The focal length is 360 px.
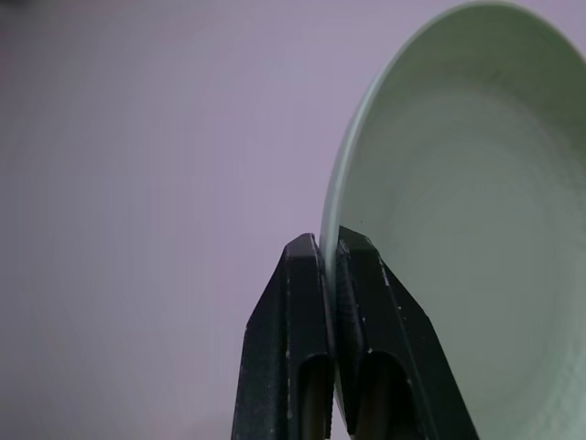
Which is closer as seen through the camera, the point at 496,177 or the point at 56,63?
the point at 496,177

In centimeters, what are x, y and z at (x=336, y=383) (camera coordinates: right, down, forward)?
(1.0, 3.5, 7.7)

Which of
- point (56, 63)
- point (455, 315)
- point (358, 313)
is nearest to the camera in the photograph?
point (358, 313)

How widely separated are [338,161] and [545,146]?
131 mm

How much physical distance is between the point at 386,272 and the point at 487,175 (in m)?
0.099

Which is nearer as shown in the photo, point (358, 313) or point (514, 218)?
point (358, 313)

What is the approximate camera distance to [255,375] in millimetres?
60

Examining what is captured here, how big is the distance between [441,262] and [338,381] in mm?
70

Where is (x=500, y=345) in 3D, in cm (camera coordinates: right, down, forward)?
(8.6, 5.1, 14.5)

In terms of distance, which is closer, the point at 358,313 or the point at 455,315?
the point at 358,313

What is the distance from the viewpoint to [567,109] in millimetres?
156

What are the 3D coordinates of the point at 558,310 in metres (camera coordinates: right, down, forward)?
(0.121, 0.041, 0.160)

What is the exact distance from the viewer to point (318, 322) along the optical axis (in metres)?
0.065

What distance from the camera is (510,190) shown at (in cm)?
15.1

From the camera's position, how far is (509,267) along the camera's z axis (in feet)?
0.485

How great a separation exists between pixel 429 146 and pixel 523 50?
5.4 centimetres

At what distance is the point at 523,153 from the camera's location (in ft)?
0.513

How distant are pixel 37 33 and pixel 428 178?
111.4cm

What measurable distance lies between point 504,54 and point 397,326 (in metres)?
0.124

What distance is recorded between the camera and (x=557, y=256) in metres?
0.163

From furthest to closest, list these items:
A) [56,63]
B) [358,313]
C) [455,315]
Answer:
1. [56,63]
2. [455,315]
3. [358,313]

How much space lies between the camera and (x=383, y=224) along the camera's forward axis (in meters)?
0.118

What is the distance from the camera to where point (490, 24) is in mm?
121
